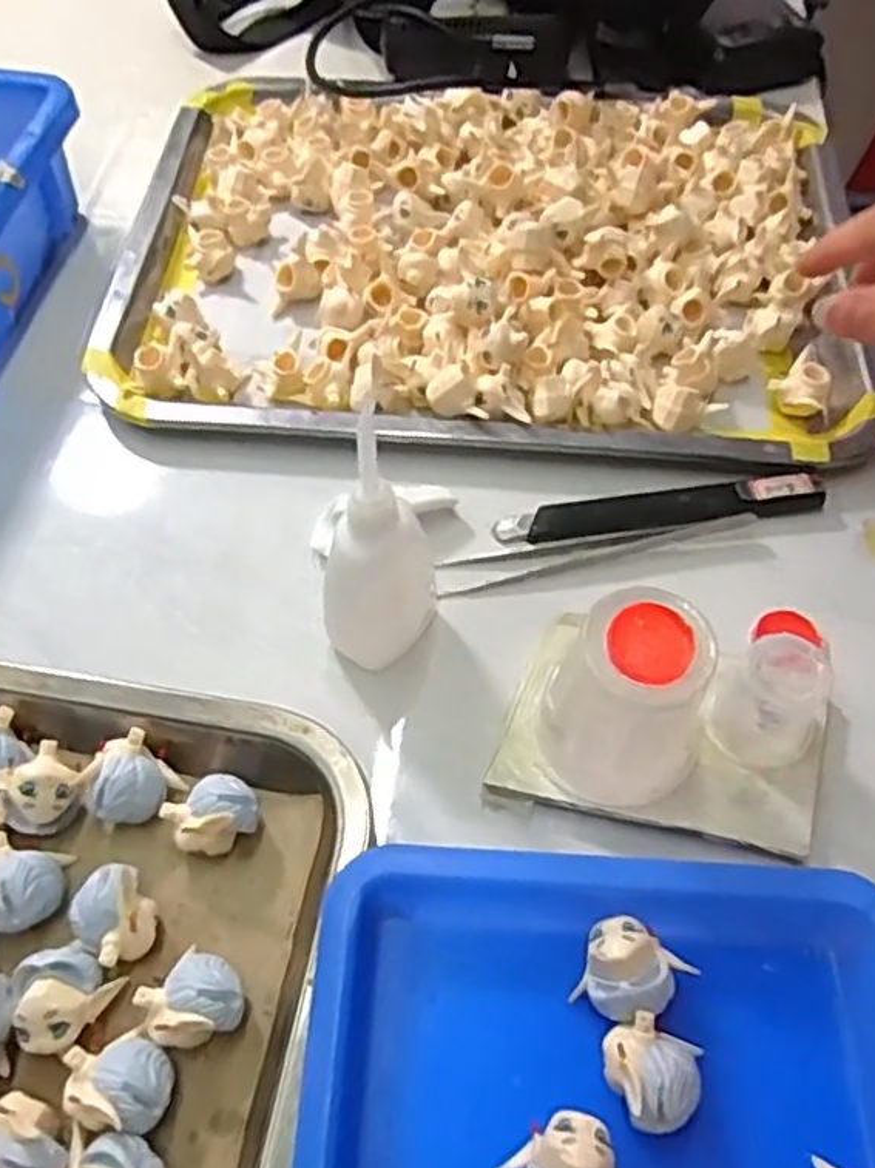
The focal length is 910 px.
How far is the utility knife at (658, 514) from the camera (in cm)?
37.2
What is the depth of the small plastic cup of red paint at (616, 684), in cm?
29.3
